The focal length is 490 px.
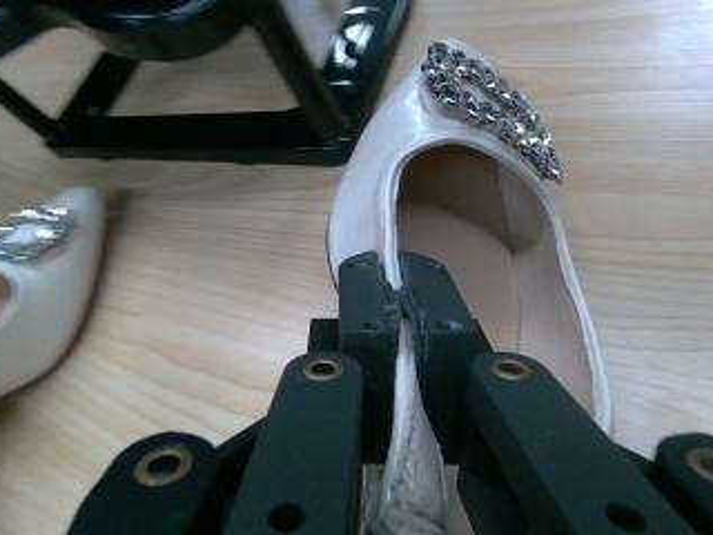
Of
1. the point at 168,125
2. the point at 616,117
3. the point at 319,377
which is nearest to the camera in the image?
the point at 319,377

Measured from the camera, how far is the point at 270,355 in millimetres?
217

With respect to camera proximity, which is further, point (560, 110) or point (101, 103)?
point (101, 103)

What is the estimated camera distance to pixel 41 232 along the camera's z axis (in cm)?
25.6

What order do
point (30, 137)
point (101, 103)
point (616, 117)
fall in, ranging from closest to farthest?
point (616, 117), point (101, 103), point (30, 137)

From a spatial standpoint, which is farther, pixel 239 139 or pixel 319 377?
pixel 239 139

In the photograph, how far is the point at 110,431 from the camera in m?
0.23

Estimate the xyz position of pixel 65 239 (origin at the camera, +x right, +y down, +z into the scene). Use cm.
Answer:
(-15.8, -1.5, 25.9)

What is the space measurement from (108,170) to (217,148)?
0.11 metres

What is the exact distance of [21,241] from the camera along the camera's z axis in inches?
10.04

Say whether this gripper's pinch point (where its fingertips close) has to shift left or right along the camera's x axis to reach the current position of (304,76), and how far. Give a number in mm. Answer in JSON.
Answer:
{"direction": "left", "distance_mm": 30}

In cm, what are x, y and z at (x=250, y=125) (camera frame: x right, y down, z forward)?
(-6.1, -8.2, 27.9)

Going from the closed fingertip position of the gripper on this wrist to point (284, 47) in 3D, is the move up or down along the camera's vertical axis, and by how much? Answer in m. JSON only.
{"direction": "up", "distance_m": 0.098}

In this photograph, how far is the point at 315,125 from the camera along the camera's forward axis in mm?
239

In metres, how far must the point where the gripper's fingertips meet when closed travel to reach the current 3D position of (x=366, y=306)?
0.03

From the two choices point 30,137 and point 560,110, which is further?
point 30,137

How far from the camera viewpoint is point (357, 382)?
6.8 centimetres

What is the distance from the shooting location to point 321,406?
6.3 cm

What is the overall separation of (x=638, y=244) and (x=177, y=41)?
19.1cm

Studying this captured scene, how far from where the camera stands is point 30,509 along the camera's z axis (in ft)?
0.75

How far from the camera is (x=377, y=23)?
0.28 metres

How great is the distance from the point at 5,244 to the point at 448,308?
27.2 cm

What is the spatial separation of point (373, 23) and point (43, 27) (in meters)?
0.18

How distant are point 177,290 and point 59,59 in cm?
34.4

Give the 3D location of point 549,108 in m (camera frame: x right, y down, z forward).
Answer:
(0.089, -0.073, 0.224)

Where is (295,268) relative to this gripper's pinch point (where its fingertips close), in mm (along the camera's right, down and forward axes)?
(-37, -6, 122)

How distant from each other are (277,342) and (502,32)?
0.20 metres
